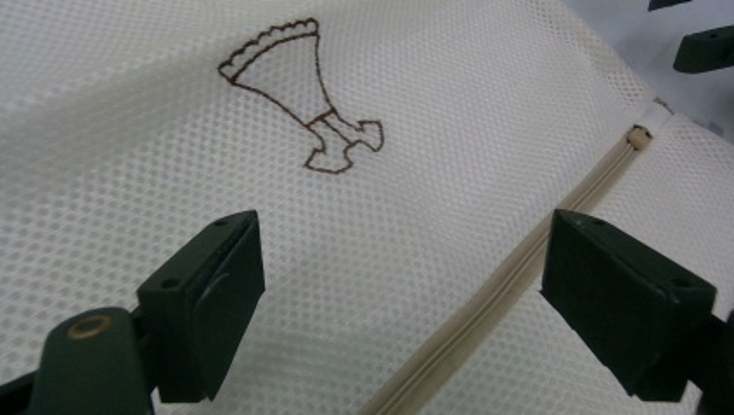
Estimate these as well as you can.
> If you measured from the camera, would the zipper at [483, 300] or point [691, 203] be closer?
The zipper at [483, 300]
> Range to point [601, 393]?
About 160 millimetres
> From where the camera is, is point [7, 128] the more distant one compared to point [151, 306]? (Y/N)
Y
